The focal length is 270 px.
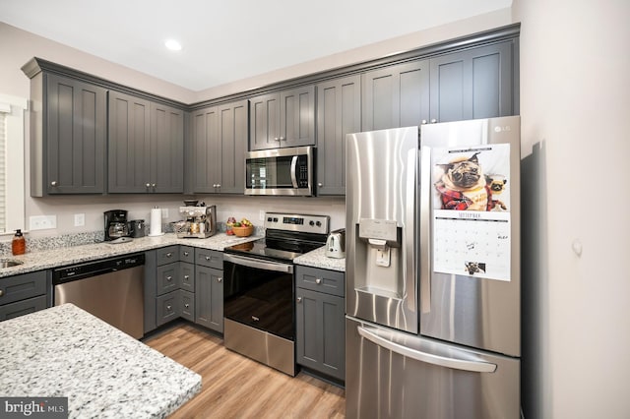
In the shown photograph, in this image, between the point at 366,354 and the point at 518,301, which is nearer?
the point at 518,301

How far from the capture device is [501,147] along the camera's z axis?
1237mm

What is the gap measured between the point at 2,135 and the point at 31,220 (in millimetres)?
725

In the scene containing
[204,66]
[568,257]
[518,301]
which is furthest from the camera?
[204,66]

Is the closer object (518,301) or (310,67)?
(518,301)

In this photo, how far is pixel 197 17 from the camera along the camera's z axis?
205cm

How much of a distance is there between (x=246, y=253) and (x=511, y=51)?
2392 mm

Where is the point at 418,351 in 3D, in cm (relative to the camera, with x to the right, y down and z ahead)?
(54, 74, 138)

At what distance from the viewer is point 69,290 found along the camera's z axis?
2020 millimetres

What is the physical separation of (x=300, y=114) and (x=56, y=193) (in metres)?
2.20

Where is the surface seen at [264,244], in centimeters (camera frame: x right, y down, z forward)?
(-52, 36, 271)

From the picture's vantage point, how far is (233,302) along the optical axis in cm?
240

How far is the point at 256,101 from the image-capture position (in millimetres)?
2742

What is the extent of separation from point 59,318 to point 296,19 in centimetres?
233

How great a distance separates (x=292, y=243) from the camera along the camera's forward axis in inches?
108

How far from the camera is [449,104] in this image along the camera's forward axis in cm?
187

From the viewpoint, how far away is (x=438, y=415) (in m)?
1.35

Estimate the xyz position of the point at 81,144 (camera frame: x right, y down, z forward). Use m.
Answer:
(-2.11, -0.59, 2.39)

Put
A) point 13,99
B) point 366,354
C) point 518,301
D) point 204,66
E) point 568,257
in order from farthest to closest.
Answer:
point 204,66, point 13,99, point 366,354, point 518,301, point 568,257

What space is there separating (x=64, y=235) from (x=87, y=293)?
782 mm

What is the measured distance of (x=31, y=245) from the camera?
2.30 m

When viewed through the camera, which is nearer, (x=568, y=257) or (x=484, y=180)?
(x=568, y=257)

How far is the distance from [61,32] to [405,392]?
379cm
